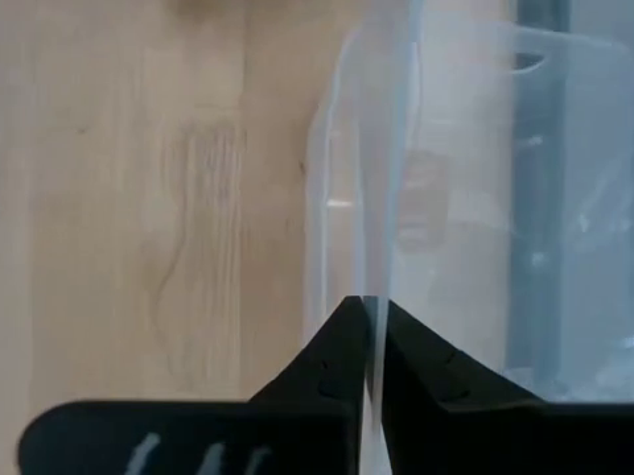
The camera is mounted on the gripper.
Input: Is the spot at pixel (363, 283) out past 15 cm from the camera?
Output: Yes.
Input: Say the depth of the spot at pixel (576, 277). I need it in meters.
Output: Around 0.246 m.
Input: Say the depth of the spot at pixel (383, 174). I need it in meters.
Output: Around 0.223 m.
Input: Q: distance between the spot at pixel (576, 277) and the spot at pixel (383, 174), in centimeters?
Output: Around 13.1 cm.
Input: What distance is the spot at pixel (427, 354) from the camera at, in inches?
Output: Around 2.8 in.
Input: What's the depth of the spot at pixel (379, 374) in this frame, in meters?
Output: Around 0.088 m.
